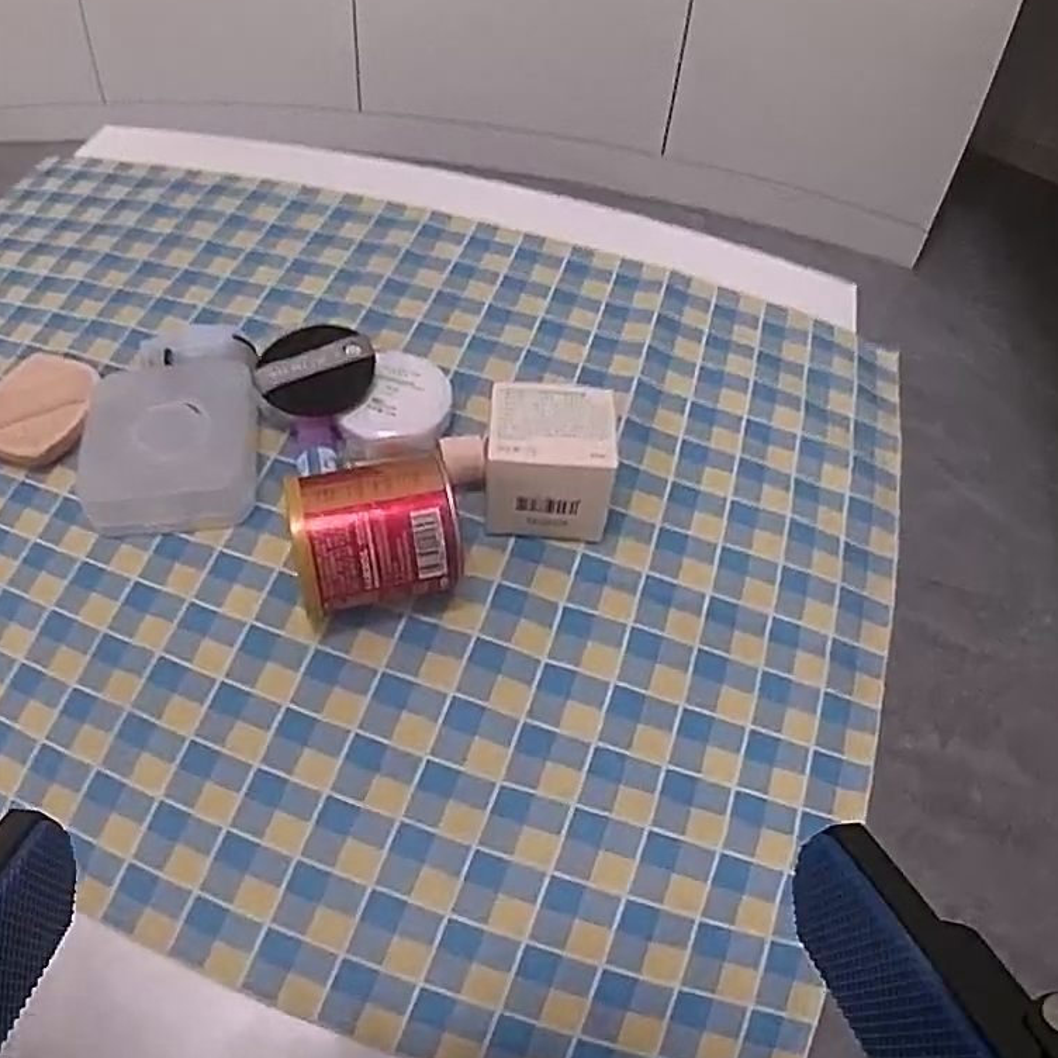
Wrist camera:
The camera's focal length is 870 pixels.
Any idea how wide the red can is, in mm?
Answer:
61mm.
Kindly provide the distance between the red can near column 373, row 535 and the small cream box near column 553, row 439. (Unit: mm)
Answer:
82mm.
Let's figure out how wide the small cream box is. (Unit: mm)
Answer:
51mm.
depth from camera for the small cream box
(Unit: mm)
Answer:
336mm.
